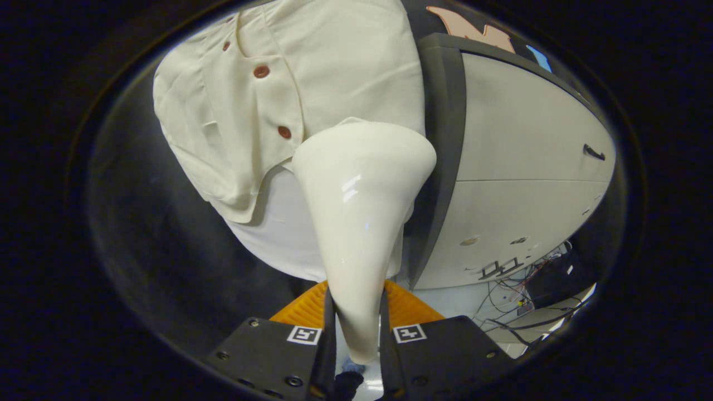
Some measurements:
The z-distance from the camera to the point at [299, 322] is 7.3 cm.
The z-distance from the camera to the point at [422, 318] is 7.6 cm.
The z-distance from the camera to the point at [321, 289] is 11.5 cm.
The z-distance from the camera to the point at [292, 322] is 7.2 cm.
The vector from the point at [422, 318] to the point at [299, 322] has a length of 6.8 cm.
